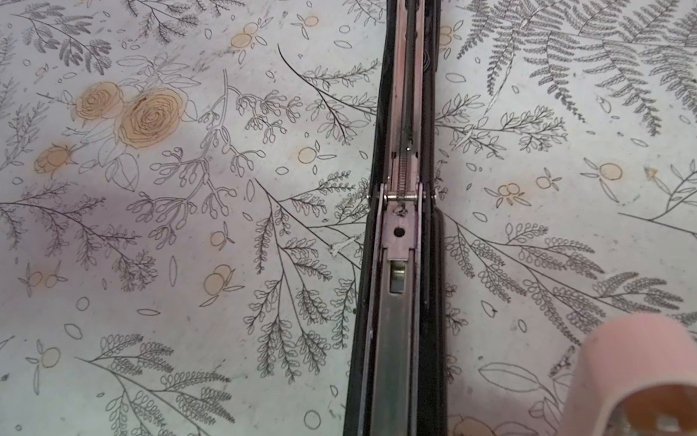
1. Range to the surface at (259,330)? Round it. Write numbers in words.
Sixteen centimetres
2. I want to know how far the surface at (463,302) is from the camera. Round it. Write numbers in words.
Fifteen centimetres
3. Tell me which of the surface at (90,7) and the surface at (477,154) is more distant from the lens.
The surface at (90,7)
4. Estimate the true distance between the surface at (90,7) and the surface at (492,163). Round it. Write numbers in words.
Twenty-nine centimetres
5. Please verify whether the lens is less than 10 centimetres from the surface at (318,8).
No
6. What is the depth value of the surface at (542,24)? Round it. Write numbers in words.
Twenty centimetres
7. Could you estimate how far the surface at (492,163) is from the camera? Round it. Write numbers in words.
Seventeen centimetres
